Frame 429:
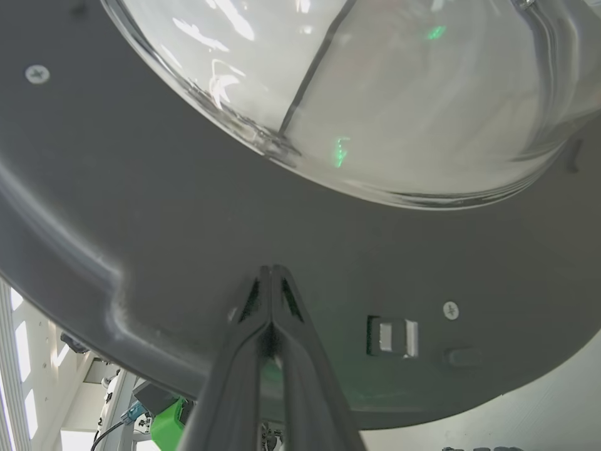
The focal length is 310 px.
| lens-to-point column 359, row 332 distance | 103 mm |
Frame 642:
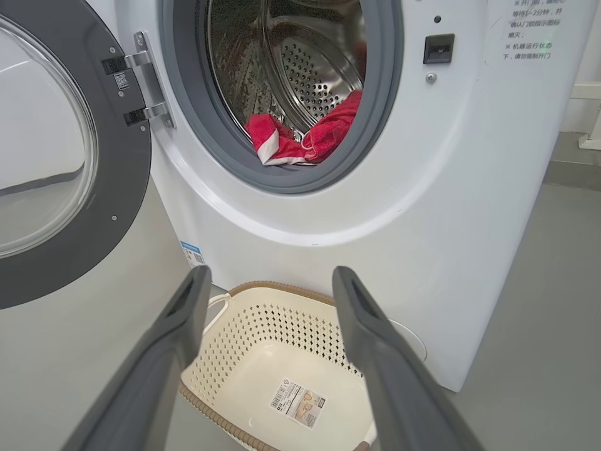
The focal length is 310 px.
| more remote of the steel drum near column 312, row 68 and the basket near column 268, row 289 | the steel drum |
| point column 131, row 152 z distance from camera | 479 mm |
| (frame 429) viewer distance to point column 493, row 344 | 121 mm |
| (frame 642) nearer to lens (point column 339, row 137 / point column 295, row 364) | point column 339, row 137 |
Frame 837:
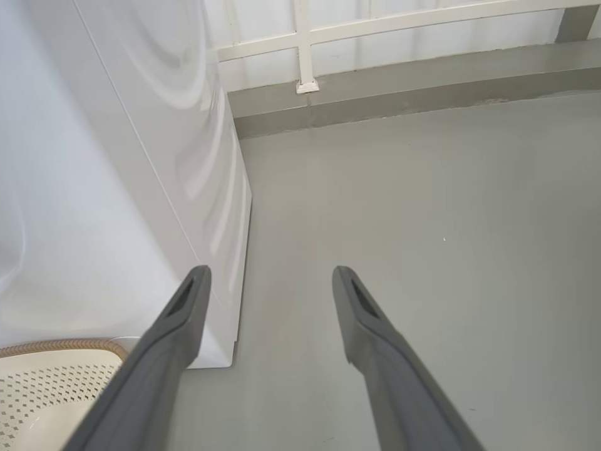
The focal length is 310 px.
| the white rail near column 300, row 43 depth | 1040 mm |
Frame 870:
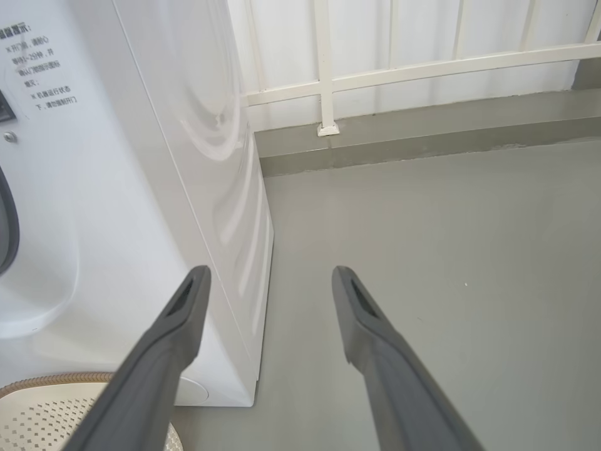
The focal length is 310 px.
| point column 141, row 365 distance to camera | 63 mm |
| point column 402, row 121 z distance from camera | 1193 mm |
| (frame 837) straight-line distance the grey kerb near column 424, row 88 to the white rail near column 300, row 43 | 415 mm |
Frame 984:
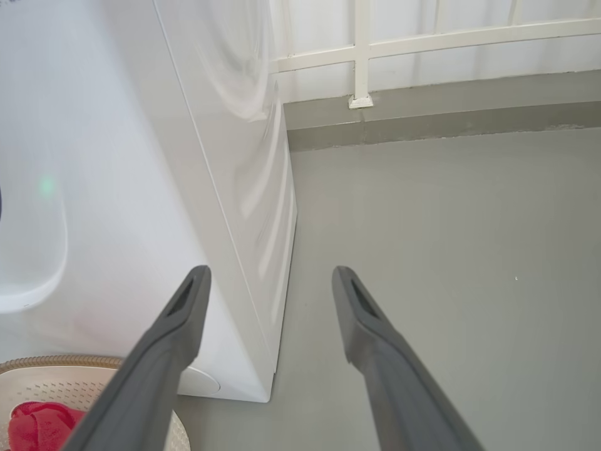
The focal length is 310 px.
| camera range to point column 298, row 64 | 1046 mm |
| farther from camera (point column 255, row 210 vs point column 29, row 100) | point column 255, row 210 |
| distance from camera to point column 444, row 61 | 1136 mm |
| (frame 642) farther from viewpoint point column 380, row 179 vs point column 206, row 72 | point column 206, row 72 |
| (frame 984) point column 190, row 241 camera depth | 210 mm |
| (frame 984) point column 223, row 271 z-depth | 251 mm |
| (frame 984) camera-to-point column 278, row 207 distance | 511 mm |
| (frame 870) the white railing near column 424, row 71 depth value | 1084 mm |
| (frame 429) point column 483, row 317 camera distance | 123 mm |
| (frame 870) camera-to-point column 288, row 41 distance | 1059 mm |
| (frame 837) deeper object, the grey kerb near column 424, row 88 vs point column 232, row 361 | the grey kerb near column 424, row 88 |
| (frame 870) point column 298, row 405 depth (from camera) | 462 mm |
